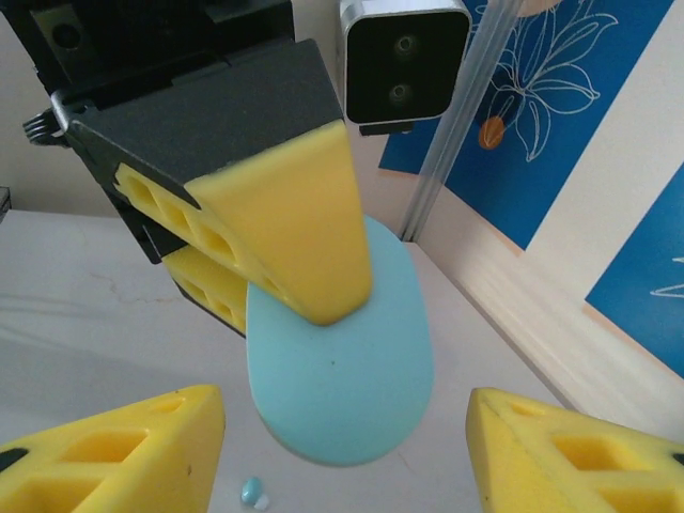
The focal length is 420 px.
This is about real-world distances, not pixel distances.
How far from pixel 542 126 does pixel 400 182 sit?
28.9 cm

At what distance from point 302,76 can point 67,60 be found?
6.0 cm

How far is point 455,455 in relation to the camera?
1.475 feet

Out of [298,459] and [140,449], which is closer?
[140,449]

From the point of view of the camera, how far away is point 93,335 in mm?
444

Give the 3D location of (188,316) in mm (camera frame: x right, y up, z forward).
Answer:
(-184, -74, 510)

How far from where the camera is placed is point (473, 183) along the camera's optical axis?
2.587 ft

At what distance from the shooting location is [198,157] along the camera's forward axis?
8.1 cm

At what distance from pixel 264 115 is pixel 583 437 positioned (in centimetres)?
8.3

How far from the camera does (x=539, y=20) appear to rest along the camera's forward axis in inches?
26.81

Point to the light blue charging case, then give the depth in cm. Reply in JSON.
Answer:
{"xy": [342, 397], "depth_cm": 8.6}

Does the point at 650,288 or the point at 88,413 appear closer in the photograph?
the point at 88,413

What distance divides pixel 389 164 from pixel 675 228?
1.570ft

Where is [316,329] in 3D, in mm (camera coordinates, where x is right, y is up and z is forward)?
(-5, -16, 92)

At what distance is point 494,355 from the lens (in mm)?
627

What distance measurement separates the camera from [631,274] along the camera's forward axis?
53.0 cm

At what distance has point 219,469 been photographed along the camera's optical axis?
36.2 cm
